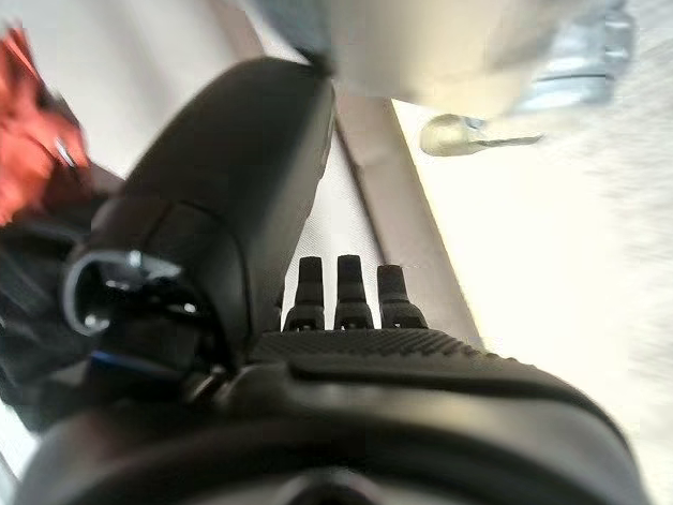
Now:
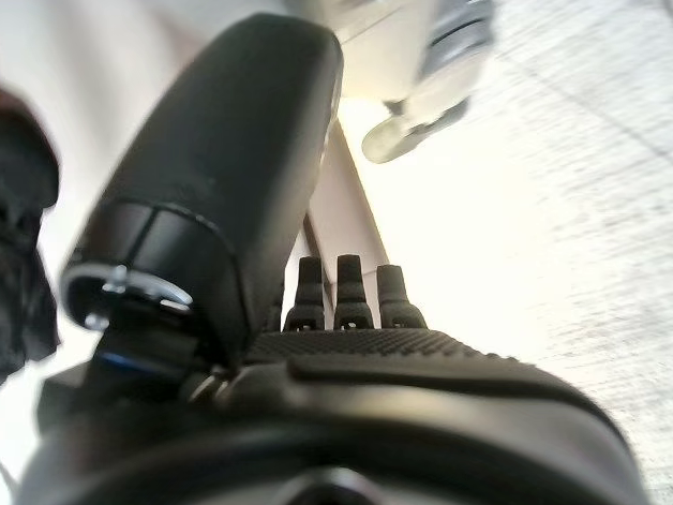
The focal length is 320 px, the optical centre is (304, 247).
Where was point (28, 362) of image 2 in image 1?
hidden
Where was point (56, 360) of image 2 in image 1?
hidden
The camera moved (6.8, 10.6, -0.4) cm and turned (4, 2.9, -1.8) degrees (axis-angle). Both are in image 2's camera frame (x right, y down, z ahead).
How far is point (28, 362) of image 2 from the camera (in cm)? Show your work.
In image 1: hidden, so can't triangulate
Depth ≈ 39.3 cm
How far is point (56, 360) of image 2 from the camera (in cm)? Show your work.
In image 1: hidden, so can't triangulate
Depth ≈ 39.2 cm
